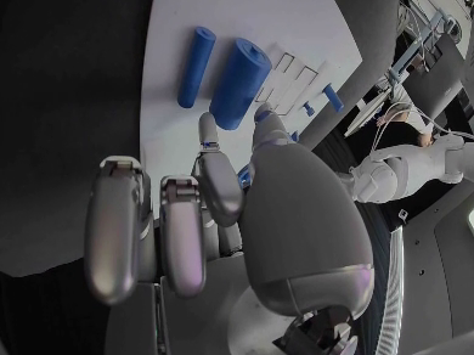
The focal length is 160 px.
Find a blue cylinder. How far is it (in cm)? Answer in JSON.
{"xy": [248, 66], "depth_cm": 10.6}
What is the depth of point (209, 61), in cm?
11.8
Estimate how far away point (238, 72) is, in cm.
11.0
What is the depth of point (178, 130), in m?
0.158
